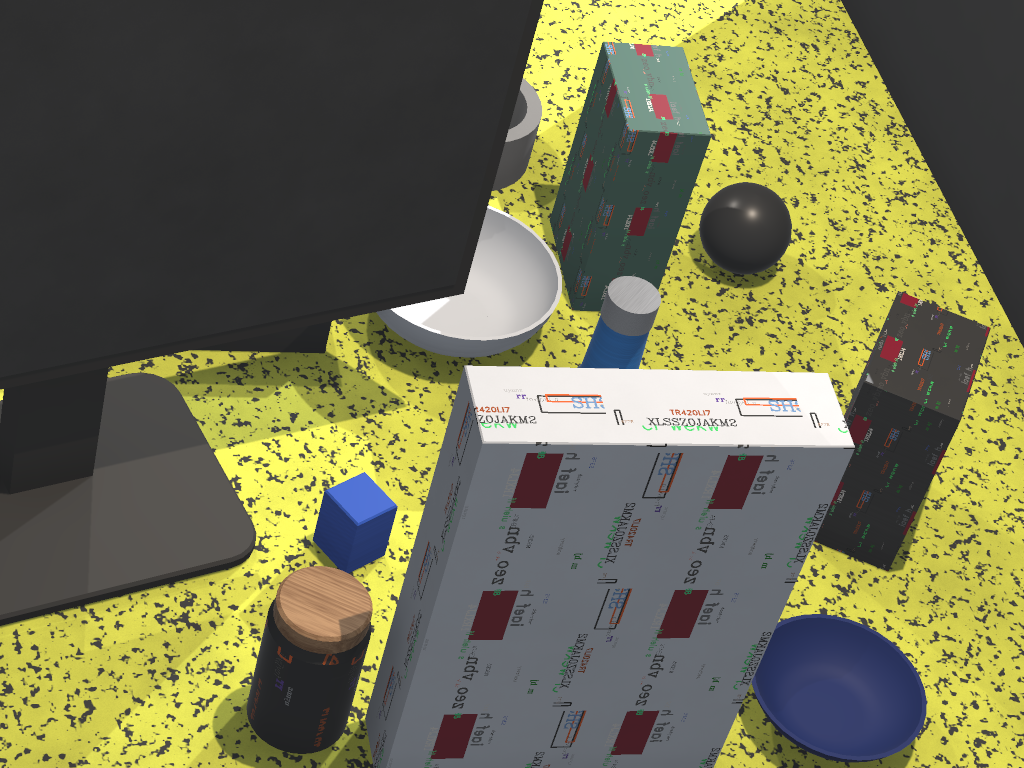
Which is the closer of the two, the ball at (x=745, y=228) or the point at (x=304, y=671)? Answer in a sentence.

Between the point at (x=304, y=671) and the ball at (x=745, y=228), the nearer to the camera turns out to be the point at (x=304, y=671).

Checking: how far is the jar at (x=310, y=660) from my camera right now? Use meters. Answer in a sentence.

In camera coordinates, the jar at (x=310, y=660) has a depth of 1.46 m.

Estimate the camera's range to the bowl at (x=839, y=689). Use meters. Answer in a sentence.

Measured from the camera, the bowl at (x=839, y=689) is 1.65 m away.

